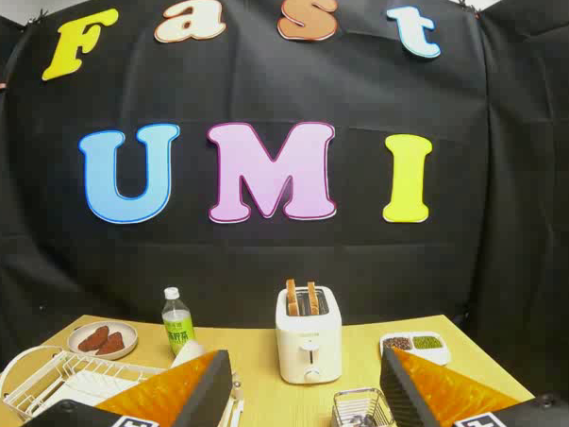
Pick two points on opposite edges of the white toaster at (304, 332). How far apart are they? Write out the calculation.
True size ≈ 11.8 cm
Edge pixels: (276, 332), (342, 332)
Apparent size = 342 - 276 = 66 px
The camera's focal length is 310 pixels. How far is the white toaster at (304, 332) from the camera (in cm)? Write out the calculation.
Depth = focal length * true size / apparent size = 310 * 11.8 / 66 = 55.4 cm
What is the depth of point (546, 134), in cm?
76.6
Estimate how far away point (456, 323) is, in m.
1.045
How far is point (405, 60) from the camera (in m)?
0.885
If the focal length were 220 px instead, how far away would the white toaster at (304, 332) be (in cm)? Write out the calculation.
Depth = focal length * true size / apparent size = 220 * 11.8 / 66 = 39.3 cm
